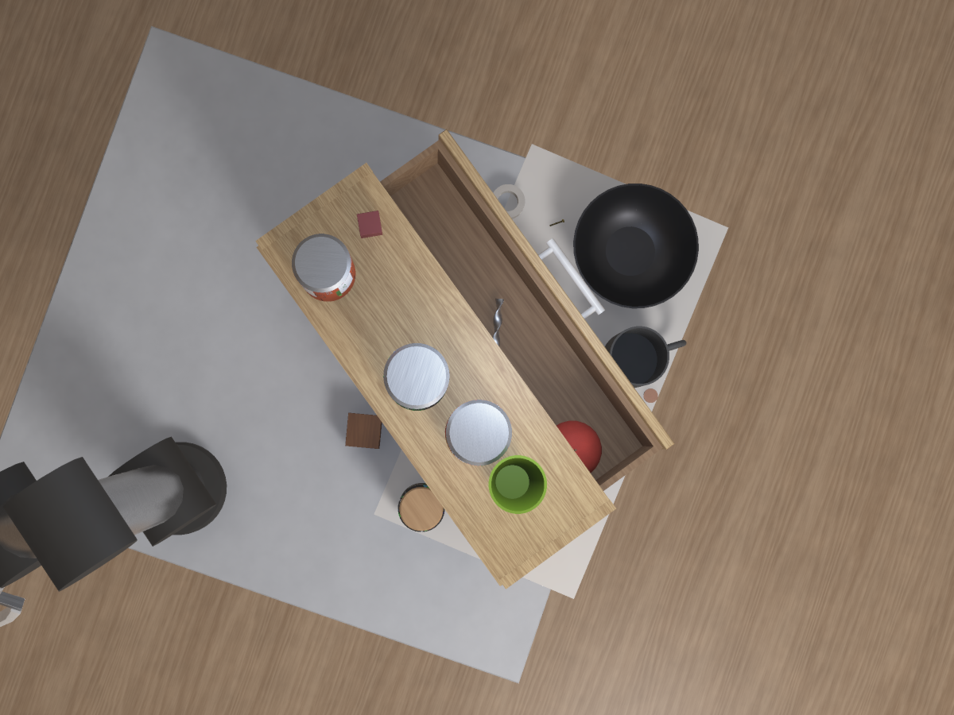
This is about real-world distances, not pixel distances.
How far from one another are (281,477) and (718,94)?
148.6cm

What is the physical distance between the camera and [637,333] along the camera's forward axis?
2.440 metres

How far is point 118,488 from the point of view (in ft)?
6.378

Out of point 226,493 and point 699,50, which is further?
point 699,50

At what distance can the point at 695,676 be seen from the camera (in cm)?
333.4

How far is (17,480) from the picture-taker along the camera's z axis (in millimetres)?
1926

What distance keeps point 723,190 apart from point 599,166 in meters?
0.275

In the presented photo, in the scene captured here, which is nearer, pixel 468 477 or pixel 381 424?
pixel 468 477

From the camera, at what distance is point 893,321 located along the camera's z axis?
338.8cm

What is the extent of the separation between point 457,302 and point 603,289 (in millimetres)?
603

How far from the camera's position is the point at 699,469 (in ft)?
11.017

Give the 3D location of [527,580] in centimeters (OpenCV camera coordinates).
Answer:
(7.8, 34.5, 242.9)

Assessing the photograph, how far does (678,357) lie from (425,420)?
62.69 inches

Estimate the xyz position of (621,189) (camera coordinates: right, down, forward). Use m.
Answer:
(0.221, -0.258, 2.406)

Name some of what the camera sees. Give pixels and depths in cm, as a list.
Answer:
- mug (641, 354): 244.8 cm
- cup (517, 484): 185.3 cm

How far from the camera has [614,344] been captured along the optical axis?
2448mm

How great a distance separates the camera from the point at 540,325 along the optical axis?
200.7 cm

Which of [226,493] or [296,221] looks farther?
[226,493]
